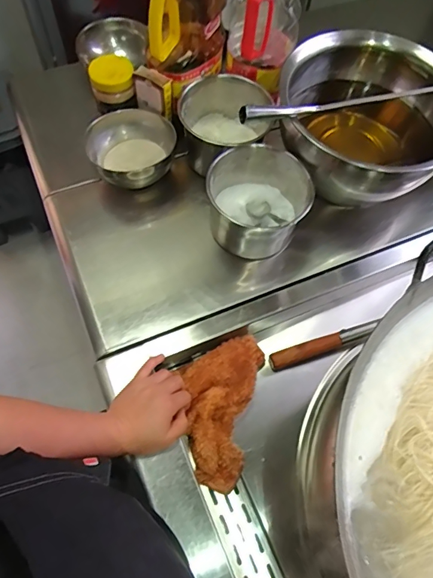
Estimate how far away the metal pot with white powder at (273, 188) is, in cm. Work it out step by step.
Opposite edges: (259, 143), (259, 260)
True size ≈ 17.8 cm
Size in the image = 260 - 143 = 117 px
Focal length ≈ 430 px
Depth = focal length · true size / size in the image = 430 · 17.8 / 117 = 65.4 cm
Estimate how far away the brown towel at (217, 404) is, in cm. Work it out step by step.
Opposite edges: (247, 334), (215, 491)
True size ≈ 22.1 cm
Size in the image = √((247 - 215)² + (491 - 334)²) = 160 px
Depth = focal length · true size / size in the image = 430 · 22.1 / 160 = 59.4 cm
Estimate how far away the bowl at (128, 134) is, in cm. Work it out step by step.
Opposite edges: (85, 148), (175, 148)
True size ≈ 14.9 cm
Size in the image = 175 - 85 = 90 px
Depth = focal length · true size / size in the image = 430 · 14.9 / 90 = 71.2 cm
